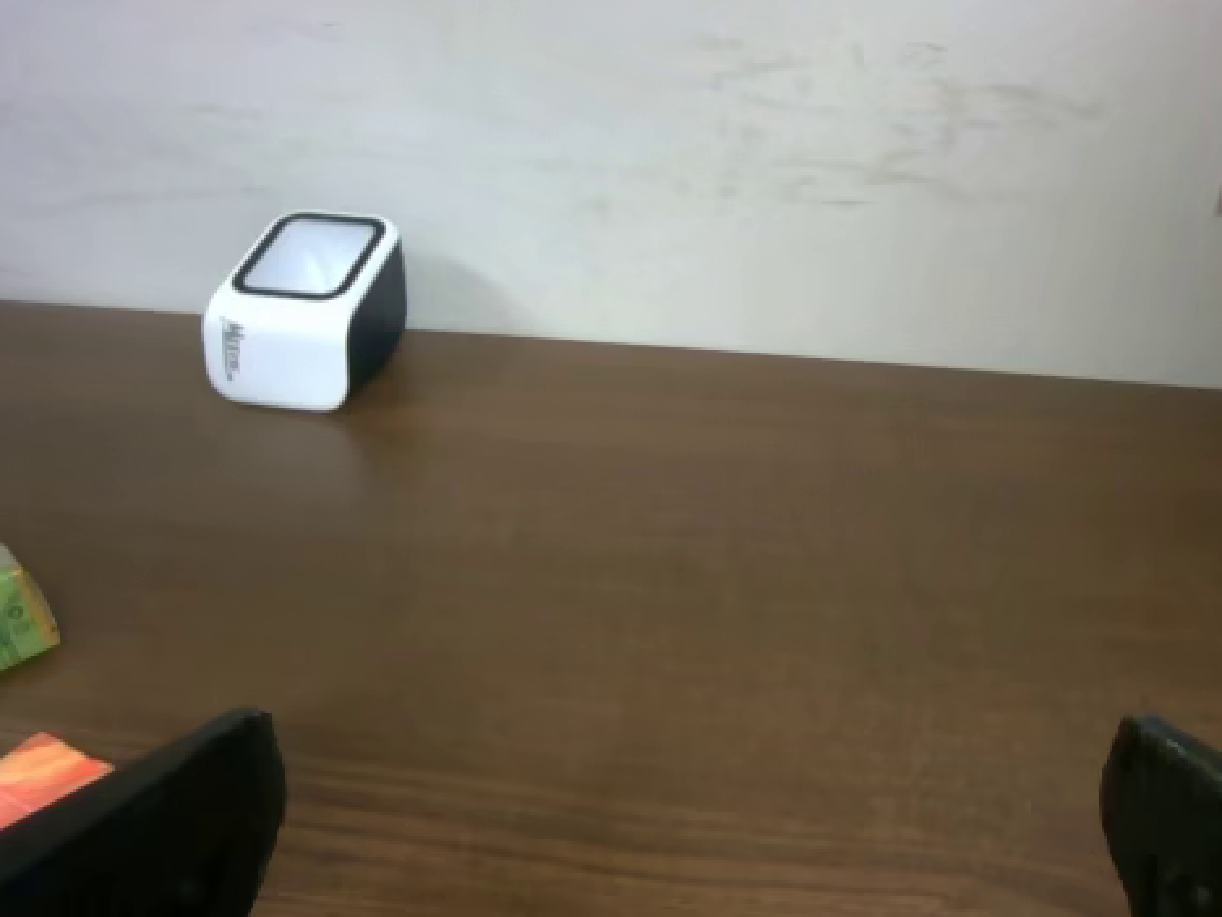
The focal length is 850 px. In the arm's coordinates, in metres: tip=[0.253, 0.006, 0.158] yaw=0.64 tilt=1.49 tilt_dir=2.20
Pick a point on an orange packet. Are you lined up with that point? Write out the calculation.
Orange packet: pixel (45, 772)
Spot straight below the gripper: below the image
Offset right in the image ≈ -0.185 m
Offset up in the image ≈ 0.104 m
Image right, in the arm's axes = (cos(yaw), sin(yaw)) = (cos(0.64), sin(0.64)) = (0.802, 0.597)
Image up, in the arm's axes = (-sin(yaw), cos(yaw)) = (-0.597, 0.802)
Move = offset right × image right + offset up × image up = -0.185 × (0.802, 0.597) + 0.104 × (-0.597, 0.802) = (-0.210, -0.027) m
Target = tip + move = (0.253, 0.006) + (-0.210, -0.027) = (0.043, -0.021) m
Distance to move = √((-0.210)² + (-0.027)²) = 0.212 m
Lined up (within 0.02 m)? 0.212 ≥ 0.02, so no
